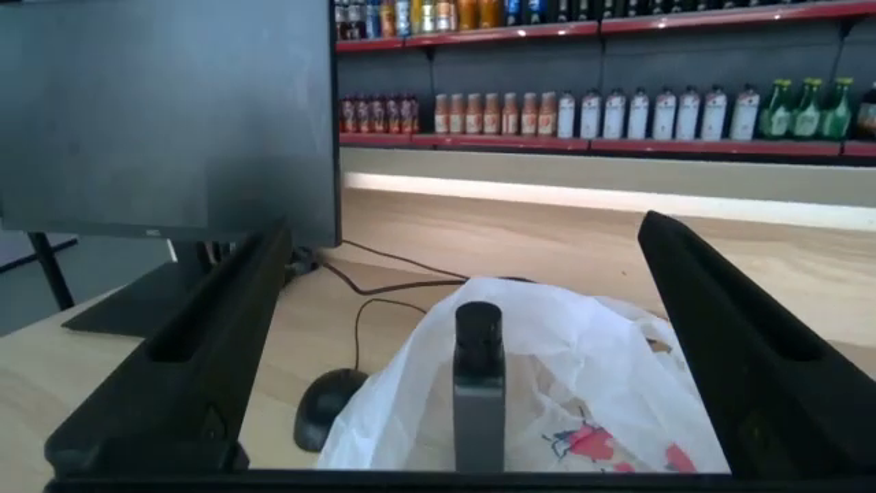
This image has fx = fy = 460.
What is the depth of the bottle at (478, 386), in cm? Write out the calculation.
True size ≈ 3.3 cm
Edge pixels: (453, 386), (504, 386)
Size in the image = 504 - 453 = 51 px
Depth = focal length · true size / size in the image = 460 · 3.3 / 51 = 29.8 cm
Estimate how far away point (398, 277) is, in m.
0.647
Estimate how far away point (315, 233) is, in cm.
50.7
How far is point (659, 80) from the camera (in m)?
1.739
